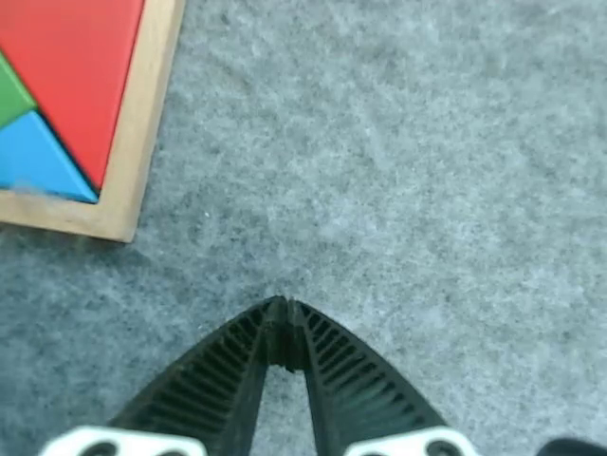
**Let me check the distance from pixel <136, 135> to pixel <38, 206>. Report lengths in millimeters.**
34

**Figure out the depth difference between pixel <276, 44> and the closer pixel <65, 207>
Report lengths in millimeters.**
22

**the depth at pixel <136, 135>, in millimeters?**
129

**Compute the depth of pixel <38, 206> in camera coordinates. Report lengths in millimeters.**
123

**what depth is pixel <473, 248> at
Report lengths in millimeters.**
142

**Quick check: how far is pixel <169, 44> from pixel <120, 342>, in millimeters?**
93

